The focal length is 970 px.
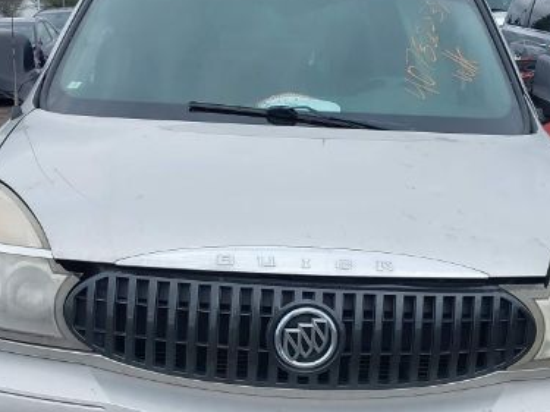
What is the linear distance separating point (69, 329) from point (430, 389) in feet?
2.98

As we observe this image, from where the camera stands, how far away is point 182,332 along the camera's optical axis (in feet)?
7.75

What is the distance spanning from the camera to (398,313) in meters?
2.34

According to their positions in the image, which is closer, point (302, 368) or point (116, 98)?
point (302, 368)

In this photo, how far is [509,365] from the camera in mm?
2422

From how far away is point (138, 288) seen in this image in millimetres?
2386

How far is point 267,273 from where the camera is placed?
234 centimetres

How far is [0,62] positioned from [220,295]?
2169 millimetres

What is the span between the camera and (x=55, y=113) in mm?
3420

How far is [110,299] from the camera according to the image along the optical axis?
2.39m

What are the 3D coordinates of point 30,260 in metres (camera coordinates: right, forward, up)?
(-0.62, 2.49, -0.14)

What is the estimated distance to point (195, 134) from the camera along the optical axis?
3149mm

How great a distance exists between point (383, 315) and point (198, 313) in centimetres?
45

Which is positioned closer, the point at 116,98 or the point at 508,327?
the point at 508,327

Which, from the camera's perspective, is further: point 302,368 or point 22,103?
point 22,103

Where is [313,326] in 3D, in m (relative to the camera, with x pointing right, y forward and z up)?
(0.09, 2.32, -0.29)

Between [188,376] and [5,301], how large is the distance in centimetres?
51

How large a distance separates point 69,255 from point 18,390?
0.35 meters

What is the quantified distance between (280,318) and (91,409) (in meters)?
0.51

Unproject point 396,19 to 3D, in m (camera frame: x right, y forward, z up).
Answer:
(0.48, 3.83, 0.73)

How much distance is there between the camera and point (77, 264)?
2.45 metres
